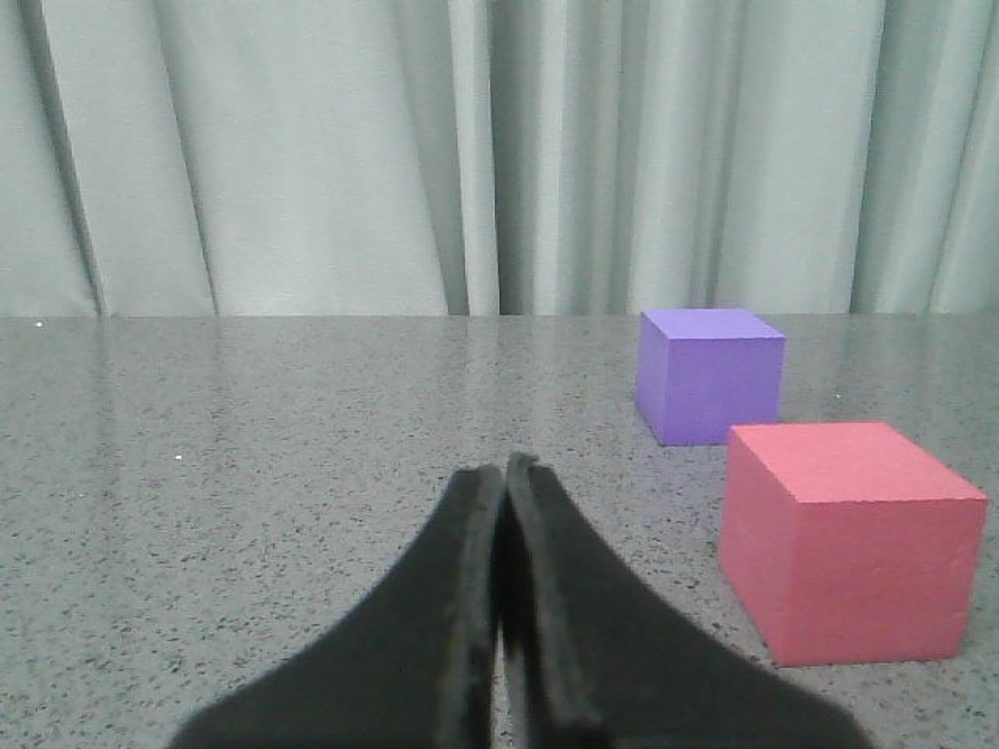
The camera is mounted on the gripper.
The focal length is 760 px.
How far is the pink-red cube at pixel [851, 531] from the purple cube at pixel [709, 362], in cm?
Around 16.6 cm, point to point.
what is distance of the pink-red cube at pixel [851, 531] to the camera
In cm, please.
Its depth is about 23.4 cm.
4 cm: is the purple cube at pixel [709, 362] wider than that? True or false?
True
